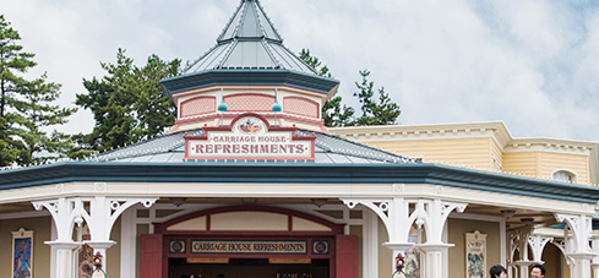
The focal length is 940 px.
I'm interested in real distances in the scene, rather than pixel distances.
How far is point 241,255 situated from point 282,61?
6941mm

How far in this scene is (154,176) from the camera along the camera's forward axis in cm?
1858

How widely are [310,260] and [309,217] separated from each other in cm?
172

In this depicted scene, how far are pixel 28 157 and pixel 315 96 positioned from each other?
28067mm

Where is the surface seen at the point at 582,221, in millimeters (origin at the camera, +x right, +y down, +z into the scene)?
(6582, 1918, 22395)

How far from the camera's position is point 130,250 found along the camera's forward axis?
20125mm

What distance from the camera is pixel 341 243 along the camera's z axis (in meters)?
20.0

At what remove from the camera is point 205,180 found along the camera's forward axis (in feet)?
61.3

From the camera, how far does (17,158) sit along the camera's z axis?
49636 millimetres

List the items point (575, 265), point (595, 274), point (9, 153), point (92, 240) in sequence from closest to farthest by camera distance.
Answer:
point (92, 240), point (575, 265), point (595, 274), point (9, 153)

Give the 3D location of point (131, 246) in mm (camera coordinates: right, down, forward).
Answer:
(-3624, 2329, 20144)

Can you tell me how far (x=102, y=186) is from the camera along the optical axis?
18.6 meters

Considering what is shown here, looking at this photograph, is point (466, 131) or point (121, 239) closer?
point (121, 239)

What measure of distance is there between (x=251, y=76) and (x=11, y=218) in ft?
22.9

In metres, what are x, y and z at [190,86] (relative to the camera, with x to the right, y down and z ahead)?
(-2.87, -1.39, 24.70)

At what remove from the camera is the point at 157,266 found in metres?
19.6

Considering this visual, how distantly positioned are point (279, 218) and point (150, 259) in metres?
2.91

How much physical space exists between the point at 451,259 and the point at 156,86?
3164 cm

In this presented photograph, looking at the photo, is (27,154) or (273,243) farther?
(27,154)

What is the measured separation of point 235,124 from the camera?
19403mm

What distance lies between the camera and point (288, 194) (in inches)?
738

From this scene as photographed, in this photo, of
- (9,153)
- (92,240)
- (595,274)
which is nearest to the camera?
(92,240)

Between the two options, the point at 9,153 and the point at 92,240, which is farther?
the point at 9,153
